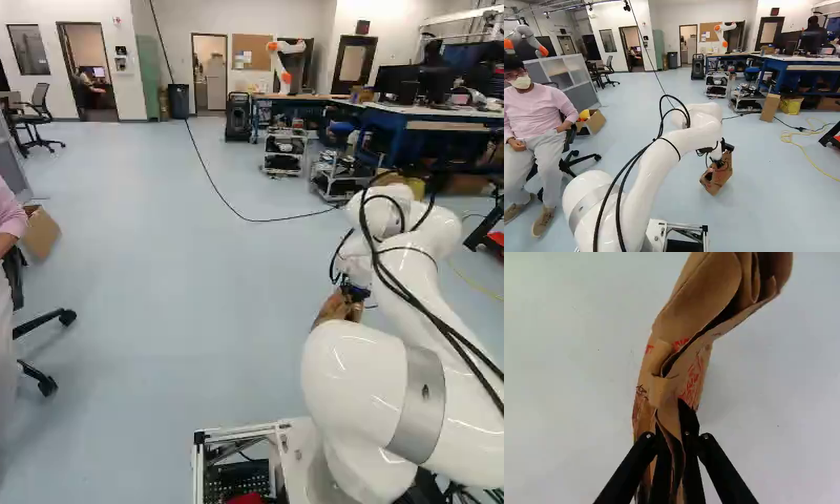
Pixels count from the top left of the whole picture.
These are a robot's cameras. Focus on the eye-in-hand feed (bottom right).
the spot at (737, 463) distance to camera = 49.4 cm
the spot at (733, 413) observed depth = 49.9 cm
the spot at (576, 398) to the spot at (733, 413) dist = 64.0 cm
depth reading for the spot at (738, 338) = 50.7 cm
